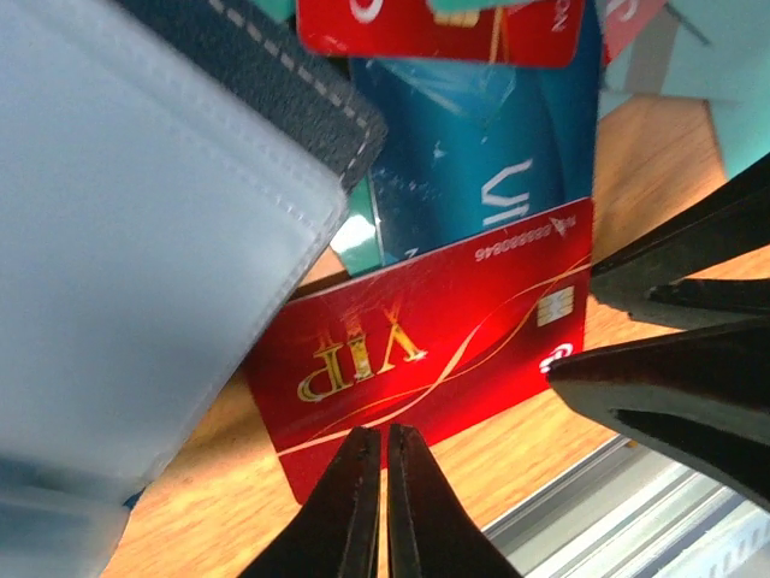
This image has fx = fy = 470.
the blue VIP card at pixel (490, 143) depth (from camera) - 92 mm
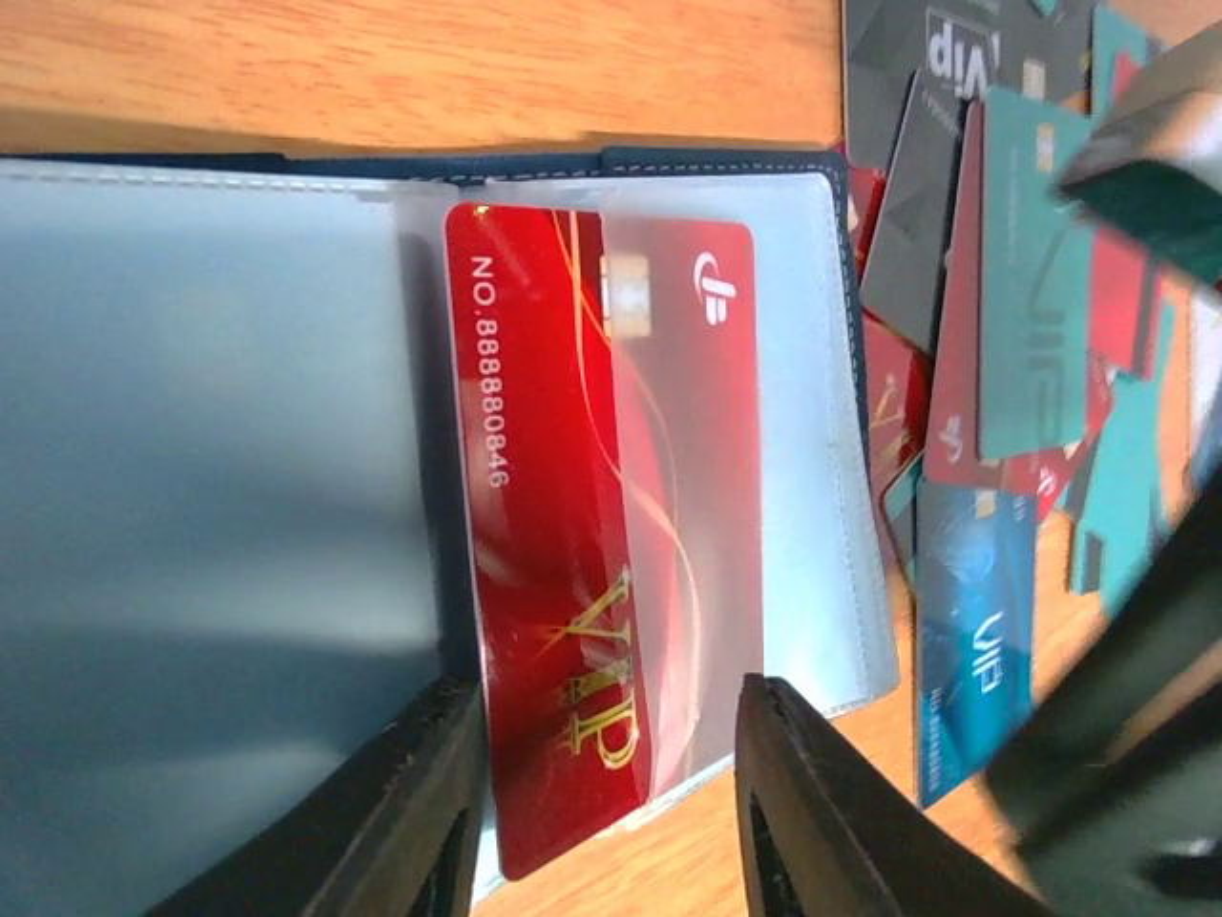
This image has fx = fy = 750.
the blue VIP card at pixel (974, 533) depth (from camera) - 182 mm
